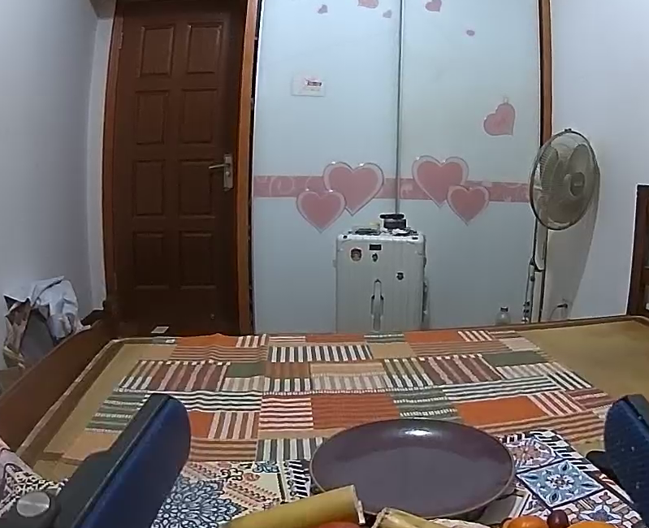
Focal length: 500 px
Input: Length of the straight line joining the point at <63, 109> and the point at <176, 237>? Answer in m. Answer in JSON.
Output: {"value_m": 1.01}
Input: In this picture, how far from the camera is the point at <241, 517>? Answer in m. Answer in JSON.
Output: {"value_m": 0.35}
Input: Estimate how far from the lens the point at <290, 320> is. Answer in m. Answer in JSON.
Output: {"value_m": 2.41}
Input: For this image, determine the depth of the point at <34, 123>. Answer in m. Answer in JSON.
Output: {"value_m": 2.01}
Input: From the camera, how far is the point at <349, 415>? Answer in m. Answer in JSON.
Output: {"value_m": 1.02}
